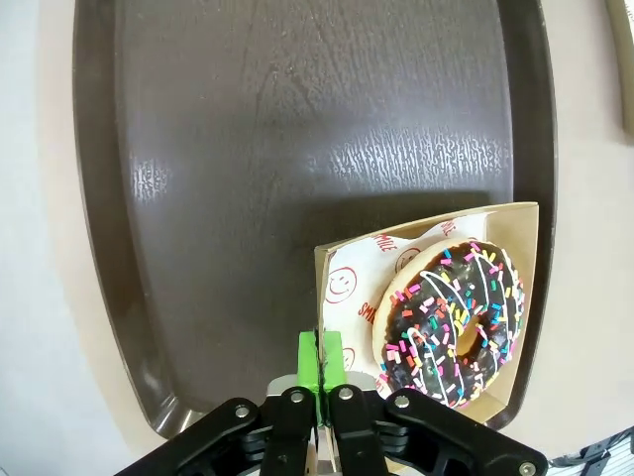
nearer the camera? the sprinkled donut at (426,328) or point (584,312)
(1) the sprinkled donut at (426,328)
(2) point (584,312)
(1) the sprinkled donut at (426,328)

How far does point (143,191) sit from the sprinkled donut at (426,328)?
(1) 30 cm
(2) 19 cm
(2) 19 cm

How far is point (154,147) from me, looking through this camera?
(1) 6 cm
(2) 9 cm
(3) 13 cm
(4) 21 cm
(4) 21 cm

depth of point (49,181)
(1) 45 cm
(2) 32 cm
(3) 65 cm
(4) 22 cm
(4) 22 cm

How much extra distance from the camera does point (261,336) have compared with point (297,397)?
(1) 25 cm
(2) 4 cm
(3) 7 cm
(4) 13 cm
(4) 13 cm

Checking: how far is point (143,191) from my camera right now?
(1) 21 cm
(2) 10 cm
(1) 21 cm

